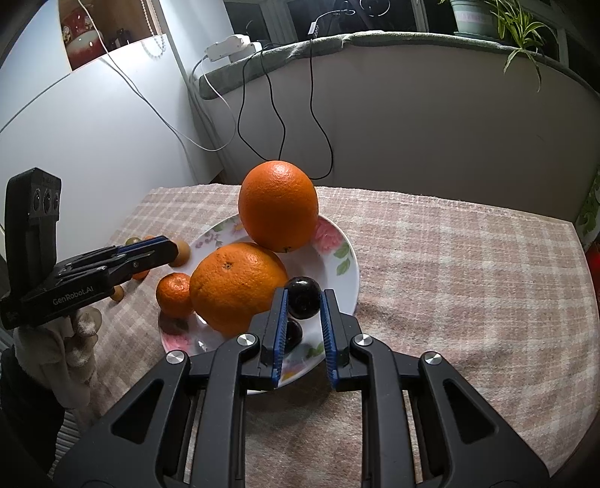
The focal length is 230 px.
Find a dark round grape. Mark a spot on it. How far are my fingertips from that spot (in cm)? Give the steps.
Where the fingertips would meet: at (303, 301), depth: about 12.9 cm
Dark round grape: at (303, 297), depth: about 12.5 cm
Ahead = object depth - fingertip depth = 12.5 - 12.9 = -0.4 cm
Right of the fingertips: about 0.0 cm
Down from the fingertips: about -0.3 cm
Distance = sqrt(ahead^2 + right^2 + down^2) = sqrt((-0.4)^2 + 0.0^2 + (-0.3)^2) = 0.5 cm
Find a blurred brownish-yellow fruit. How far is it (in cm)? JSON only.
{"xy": [182, 254], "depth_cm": 18.0}
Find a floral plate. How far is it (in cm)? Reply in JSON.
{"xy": [339, 240], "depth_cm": 18.7}
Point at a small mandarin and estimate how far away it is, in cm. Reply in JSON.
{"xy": [173, 295], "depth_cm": 16.1}
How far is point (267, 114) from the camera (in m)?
0.517
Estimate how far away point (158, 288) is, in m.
0.167
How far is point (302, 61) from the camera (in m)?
0.388
